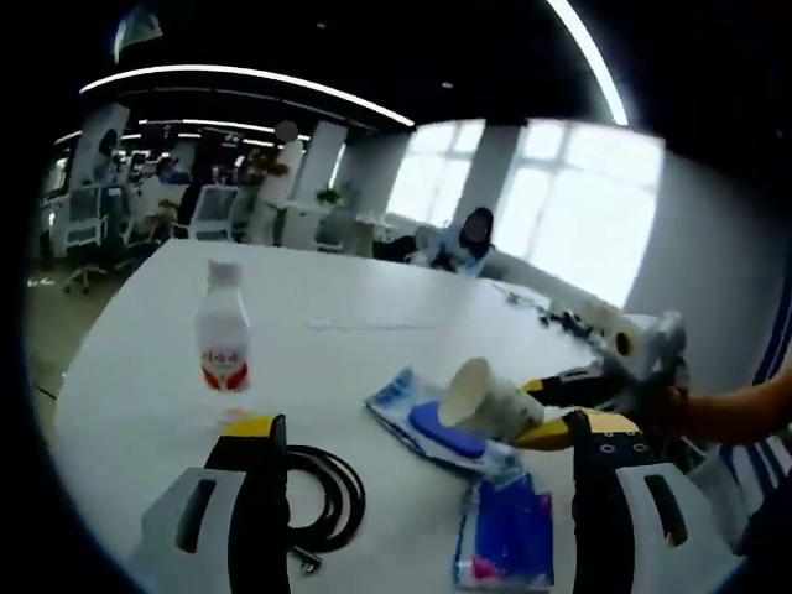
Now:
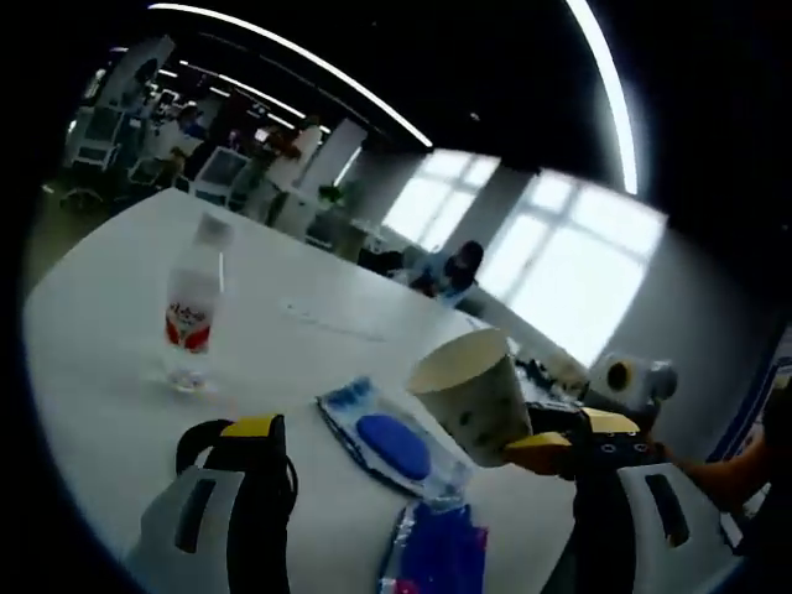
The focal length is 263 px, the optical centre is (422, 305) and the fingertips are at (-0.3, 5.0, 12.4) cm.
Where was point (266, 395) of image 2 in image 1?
[318, 411]
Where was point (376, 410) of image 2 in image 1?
[424, 397]
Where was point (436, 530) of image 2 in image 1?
[501, 504]
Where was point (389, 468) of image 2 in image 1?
[447, 452]
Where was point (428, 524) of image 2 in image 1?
[493, 499]
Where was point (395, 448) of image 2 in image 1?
[450, 431]
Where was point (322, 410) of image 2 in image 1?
[373, 411]
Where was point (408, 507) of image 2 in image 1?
[474, 487]
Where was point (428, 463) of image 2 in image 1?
[484, 439]
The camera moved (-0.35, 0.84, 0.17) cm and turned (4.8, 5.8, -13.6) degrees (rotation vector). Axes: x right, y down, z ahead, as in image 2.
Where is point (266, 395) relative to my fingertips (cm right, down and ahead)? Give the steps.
Same point in image 1: (318, 411)
Lens distortion: too large to triangulate
Depth ≈ 25.4 cm
Right of the camera ≈ -18.2 cm
Down from the camera ≈ 10.5 cm
From the fingertips = (right, down, depth) − fingertips = (-18.2, 10.5, 25.4) − (-0.3, 5.0, 12.4) = (-17.9, 5.5, 13.0) cm
Between the fingers? no
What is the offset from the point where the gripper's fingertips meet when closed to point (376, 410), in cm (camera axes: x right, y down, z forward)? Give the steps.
Same point in image 1: (424, 397)
Lens distortion: small
Without the rotation = (424, 397) rotated by (-4.8, -5.8, 13.6) degrees = (372, 418)
Disparity in y = 418 − 410 = 8 px, too small to triangulate
Depth ≈ 34.4 cm
Right of the camera ≈ -6.4 cm
Down from the camera ≈ 14.7 cm
From the fingertips = (right, down, depth) − fingertips = (-6.4, 14.7, 34.4) − (-0.3, 5.0, 12.4) = (-6.1, 9.7, 22.0) cm
Between the fingers? no
